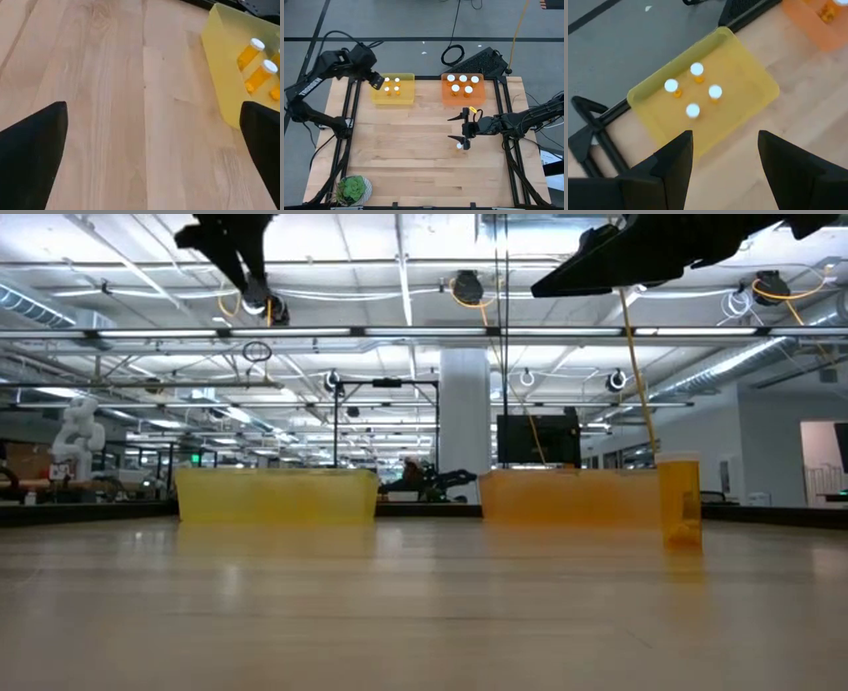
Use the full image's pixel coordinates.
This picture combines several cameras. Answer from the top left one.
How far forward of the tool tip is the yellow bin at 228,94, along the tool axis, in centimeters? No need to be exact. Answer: About 29 cm.
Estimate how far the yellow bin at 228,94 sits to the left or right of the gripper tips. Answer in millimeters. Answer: Right 143 mm.
